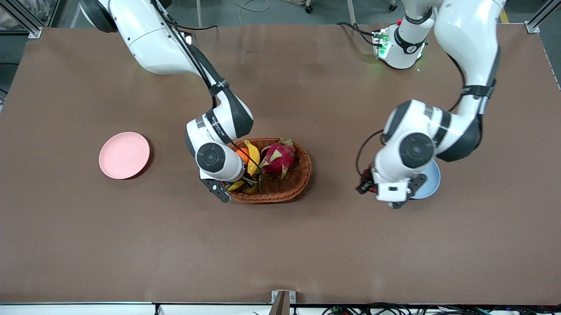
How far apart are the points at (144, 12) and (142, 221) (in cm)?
73.5
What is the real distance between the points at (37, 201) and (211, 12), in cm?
200.0
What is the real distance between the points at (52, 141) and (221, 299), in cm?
93.7
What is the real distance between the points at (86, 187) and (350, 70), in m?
1.183
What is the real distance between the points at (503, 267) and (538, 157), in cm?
47.0
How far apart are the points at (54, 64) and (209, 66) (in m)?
1.082
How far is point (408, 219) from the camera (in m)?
1.046
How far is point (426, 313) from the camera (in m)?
0.943
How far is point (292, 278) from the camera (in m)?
0.981
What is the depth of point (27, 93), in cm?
126.3
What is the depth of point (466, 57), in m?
0.594
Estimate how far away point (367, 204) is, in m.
1.070
